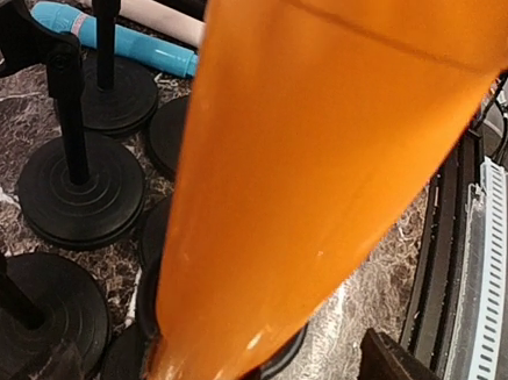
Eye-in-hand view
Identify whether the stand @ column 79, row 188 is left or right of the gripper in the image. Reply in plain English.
Measured against the claw, the stand @ column 79, row 188 lies left.

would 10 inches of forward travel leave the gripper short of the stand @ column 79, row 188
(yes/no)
no

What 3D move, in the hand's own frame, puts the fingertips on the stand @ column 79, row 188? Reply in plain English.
Shift 4.4 inches to the left, 2.7 inches down and 8.3 inches forward.

